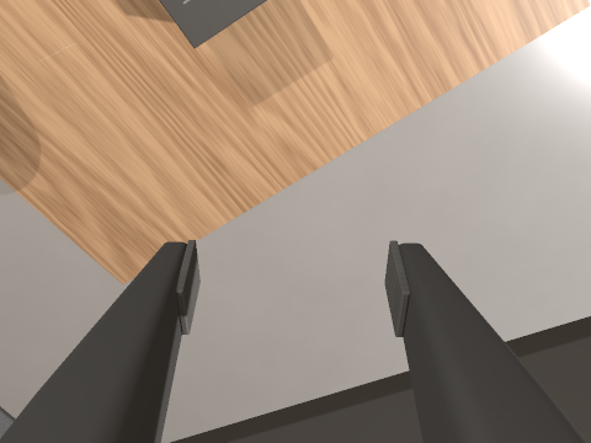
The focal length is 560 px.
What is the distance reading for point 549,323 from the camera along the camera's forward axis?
0.551 m

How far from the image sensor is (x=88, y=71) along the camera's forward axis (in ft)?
1.263

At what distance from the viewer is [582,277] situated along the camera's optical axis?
518 mm

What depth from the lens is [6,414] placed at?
2.328ft

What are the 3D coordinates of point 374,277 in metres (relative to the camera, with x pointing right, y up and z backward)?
(0.071, -0.050, -0.507)

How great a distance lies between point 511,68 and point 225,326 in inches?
13.00

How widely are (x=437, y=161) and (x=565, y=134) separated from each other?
96 millimetres

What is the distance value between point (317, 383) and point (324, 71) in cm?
33.7

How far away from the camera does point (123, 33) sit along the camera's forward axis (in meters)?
0.371

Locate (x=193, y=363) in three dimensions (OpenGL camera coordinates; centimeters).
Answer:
(-10.3, -14.4, -56.4)

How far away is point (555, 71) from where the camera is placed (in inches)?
15.84

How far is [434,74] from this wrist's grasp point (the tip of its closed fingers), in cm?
31.2

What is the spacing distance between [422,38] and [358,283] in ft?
0.728

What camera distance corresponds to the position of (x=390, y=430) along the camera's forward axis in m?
0.633

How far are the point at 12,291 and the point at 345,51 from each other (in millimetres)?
358

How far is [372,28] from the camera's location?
1.240 feet

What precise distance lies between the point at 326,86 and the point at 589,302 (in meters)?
0.333

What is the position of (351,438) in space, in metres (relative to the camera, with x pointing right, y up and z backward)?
(0.064, -0.248, -0.644)

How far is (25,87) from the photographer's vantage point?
15.32 inches
